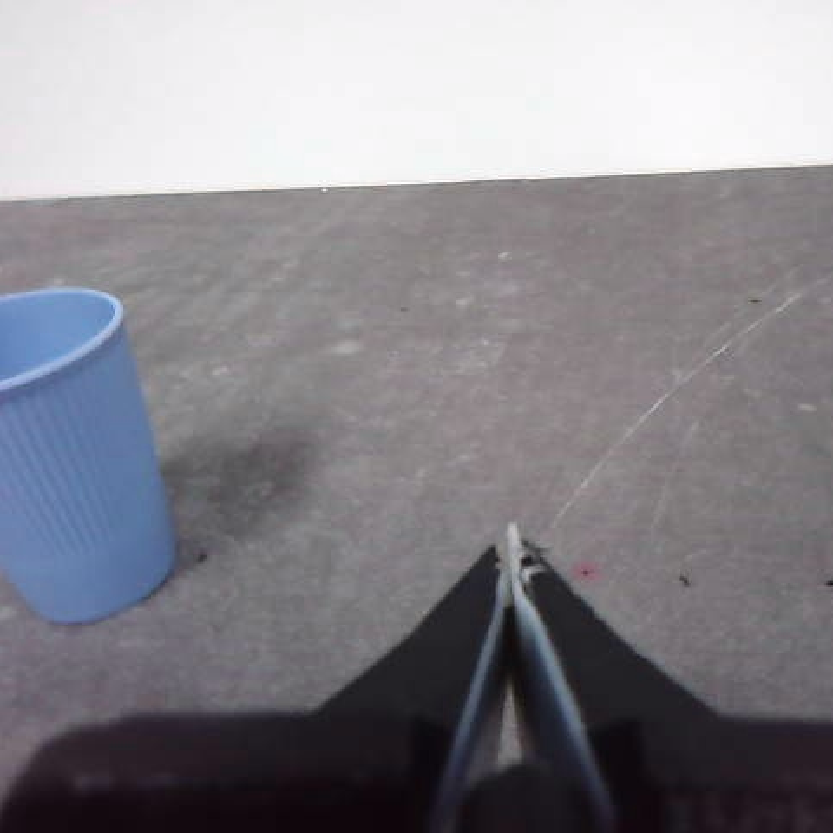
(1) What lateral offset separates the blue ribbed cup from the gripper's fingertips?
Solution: Left by 14.9cm
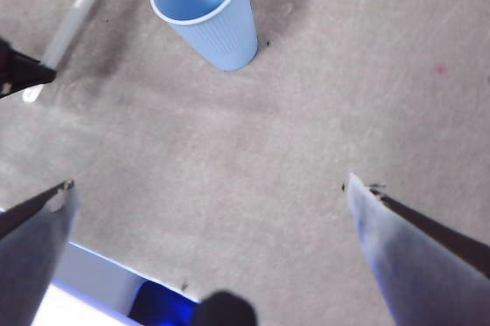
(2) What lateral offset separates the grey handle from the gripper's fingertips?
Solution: Left by 17.2cm
